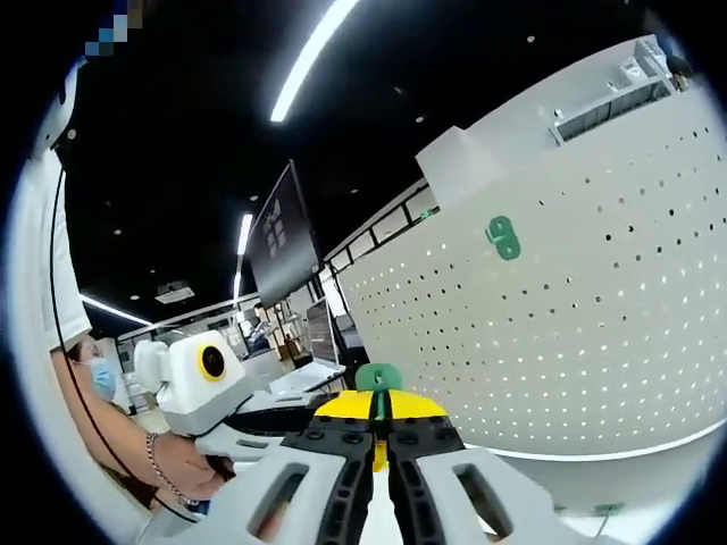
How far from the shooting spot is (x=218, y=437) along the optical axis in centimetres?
10.3

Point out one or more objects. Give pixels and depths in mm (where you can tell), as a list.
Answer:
- small green hook (378, 377): 121 mm
- pegboard (591, 329)

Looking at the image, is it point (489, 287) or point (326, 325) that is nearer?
point (489, 287)

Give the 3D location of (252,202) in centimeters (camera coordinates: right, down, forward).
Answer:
(-160.5, -99.3, 270.5)

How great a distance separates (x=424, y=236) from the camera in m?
0.297

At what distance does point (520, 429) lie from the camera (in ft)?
0.772

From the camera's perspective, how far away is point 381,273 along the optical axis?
38.1 centimetres

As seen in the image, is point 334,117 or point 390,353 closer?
point 390,353

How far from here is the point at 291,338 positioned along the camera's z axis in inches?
165.75

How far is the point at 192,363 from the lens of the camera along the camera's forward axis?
0.386ft

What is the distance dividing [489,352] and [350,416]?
23.7 centimetres

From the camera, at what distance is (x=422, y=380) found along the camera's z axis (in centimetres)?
37.1

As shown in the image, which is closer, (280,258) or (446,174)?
(280,258)

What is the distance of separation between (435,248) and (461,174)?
8.721ft

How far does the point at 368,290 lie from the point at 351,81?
216.0 centimetres

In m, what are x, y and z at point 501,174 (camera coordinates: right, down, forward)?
(1.386, -1.169, 2.234)

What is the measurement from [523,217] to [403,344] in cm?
26.8

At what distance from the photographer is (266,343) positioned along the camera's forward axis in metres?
4.376
